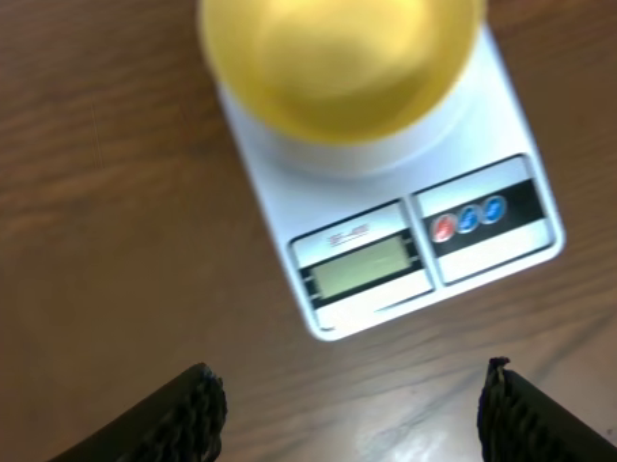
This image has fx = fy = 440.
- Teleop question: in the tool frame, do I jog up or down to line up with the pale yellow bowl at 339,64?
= up
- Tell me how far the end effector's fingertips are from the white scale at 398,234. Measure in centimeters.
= 15.5
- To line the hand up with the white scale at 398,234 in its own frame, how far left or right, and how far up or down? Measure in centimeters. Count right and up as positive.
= [2.4, -3.3]
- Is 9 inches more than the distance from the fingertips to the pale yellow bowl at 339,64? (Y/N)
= Y.
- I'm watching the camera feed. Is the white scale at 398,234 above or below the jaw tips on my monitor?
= Above.
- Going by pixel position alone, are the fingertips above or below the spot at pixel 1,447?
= Above.
